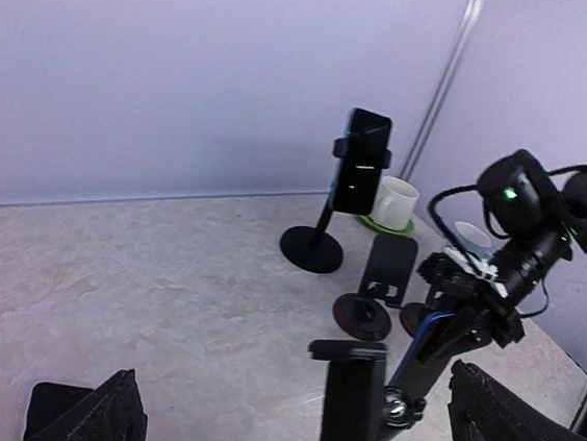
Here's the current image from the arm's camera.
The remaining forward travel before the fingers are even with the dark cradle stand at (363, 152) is 41.8cm.
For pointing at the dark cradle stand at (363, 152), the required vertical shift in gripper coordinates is down.
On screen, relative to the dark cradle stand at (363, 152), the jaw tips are lower.
